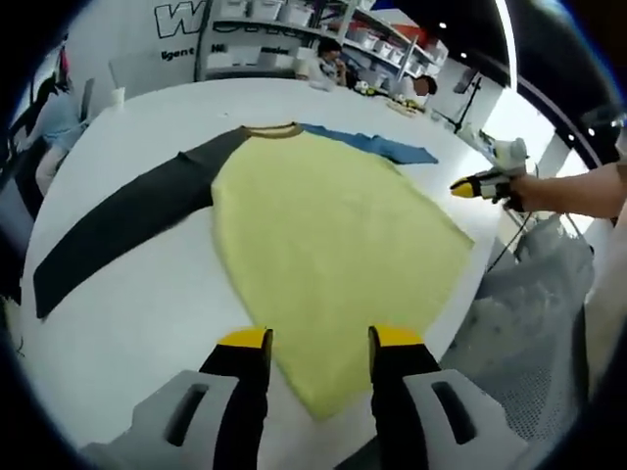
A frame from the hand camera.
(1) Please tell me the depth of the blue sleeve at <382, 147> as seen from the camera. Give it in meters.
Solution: It's roughly 0.464 m from the lens.
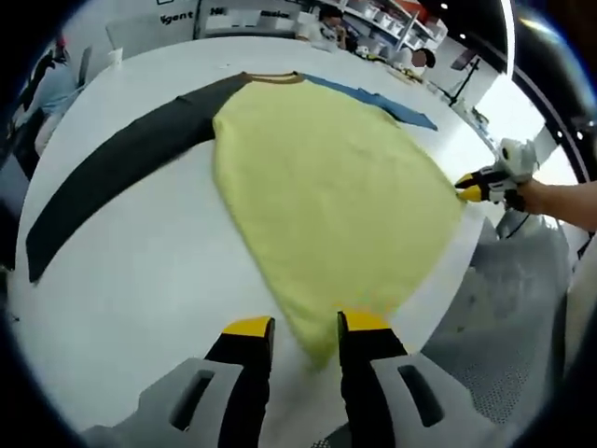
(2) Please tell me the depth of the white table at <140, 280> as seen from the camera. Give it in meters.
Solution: It's roughly 0.104 m from the lens.
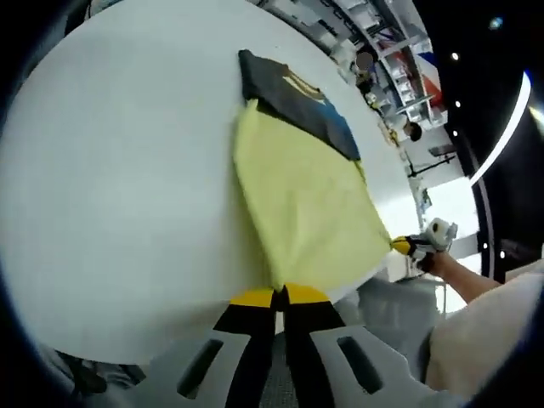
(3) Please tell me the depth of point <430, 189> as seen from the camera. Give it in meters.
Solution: It's roughly 3.963 m from the lens.
